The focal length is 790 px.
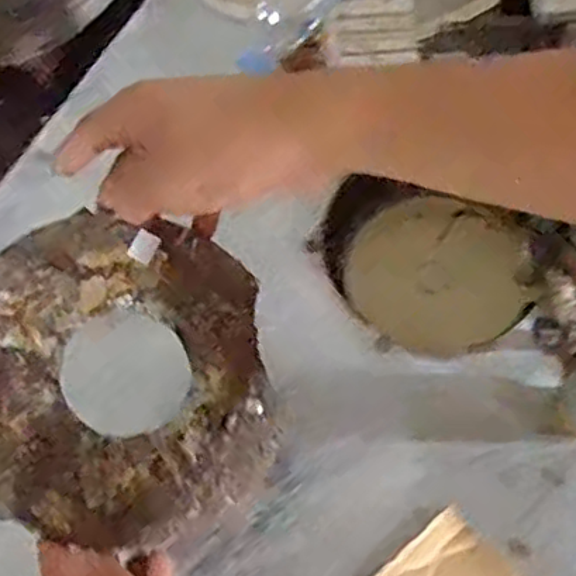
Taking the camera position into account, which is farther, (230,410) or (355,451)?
(355,451)

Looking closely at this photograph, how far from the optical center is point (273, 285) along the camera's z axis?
674 millimetres

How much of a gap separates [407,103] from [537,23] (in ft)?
1.190

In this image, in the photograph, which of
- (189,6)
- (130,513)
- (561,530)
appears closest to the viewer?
(130,513)

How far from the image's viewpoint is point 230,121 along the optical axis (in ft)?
1.234

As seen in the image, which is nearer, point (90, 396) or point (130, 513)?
point (130, 513)

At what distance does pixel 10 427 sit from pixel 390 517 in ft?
0.997

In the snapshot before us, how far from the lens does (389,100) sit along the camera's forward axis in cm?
36.4

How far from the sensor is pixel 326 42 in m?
0.689

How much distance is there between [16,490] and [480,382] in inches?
14.47

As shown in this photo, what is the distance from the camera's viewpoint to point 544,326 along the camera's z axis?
0.603 m

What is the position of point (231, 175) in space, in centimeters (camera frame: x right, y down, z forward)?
(-2.7, -5.3, 37.8)

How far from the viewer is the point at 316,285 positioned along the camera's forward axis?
0.677 metres

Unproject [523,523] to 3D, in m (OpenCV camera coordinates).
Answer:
(0.178, 0.178, 0.589)

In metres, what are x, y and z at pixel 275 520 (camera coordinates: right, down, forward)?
(-0.010, 0.177, 0.601)

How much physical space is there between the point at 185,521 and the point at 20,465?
0.093 m

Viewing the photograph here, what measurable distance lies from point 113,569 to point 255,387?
0.137m

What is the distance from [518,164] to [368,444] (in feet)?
1.078

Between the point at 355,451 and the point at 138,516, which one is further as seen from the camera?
the point at 355,451

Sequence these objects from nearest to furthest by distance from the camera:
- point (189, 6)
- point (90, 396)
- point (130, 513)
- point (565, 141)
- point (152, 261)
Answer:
1. point (565, 141)
2. point (130, 513)
3. point (152, 261)
4. point (90, 396)
5. point (189, 6)

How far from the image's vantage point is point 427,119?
0.364 m

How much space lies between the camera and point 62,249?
47.1 centimetres

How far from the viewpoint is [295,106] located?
0.370 m
